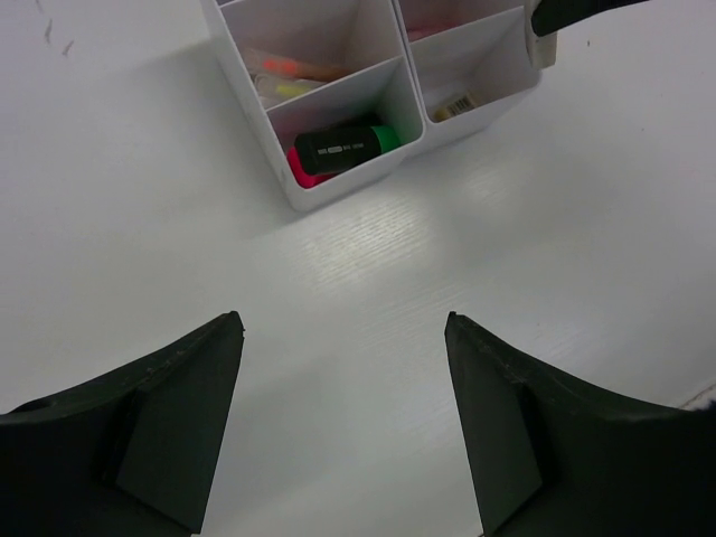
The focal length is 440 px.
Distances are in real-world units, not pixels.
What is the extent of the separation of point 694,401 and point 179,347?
1.468 feet

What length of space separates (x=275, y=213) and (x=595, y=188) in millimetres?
279

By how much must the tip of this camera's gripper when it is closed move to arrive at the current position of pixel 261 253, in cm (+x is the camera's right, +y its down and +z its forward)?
(-6.9, -3.0, 18.1)

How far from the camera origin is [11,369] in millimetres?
294

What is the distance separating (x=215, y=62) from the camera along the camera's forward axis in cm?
33.7

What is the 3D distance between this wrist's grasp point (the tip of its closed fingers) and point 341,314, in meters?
0.19

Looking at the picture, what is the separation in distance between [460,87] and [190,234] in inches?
9.80

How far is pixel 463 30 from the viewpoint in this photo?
280 millimetres

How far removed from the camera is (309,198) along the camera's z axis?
11.66 inches

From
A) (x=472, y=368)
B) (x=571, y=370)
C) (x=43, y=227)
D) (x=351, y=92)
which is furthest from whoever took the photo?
(x=571, y=370)

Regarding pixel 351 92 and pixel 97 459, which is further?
pixel 351 92

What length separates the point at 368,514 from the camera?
327mm

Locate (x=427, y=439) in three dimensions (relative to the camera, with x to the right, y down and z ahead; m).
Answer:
(0.051, 0.133, 0.340)

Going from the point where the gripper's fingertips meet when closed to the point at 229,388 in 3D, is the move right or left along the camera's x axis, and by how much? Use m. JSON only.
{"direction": "left", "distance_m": 0.035}

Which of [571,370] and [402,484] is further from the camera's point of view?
[571,370]

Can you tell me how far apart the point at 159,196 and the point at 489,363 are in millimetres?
293

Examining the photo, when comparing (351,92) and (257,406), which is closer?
(351,92)

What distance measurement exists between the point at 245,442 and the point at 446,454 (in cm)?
15.4

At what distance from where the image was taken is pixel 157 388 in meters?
0.09

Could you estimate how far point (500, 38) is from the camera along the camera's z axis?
1.037ft

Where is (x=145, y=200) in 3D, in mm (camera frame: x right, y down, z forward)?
(-159, -50, 319)

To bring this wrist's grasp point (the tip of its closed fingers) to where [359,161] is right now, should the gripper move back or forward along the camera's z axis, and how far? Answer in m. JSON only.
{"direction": "forward", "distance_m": 0.129}

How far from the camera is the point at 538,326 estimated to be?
36.4cm

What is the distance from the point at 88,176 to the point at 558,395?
343mm

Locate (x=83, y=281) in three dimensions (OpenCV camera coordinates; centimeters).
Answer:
(-19.7, 0.9, 30.7)

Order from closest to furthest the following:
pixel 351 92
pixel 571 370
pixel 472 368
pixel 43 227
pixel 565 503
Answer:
pixel 565 503, pixel 472 368, pixel 351 92, pixel 43 227, pixel 571 370

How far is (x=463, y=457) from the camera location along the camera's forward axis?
0.34 metres
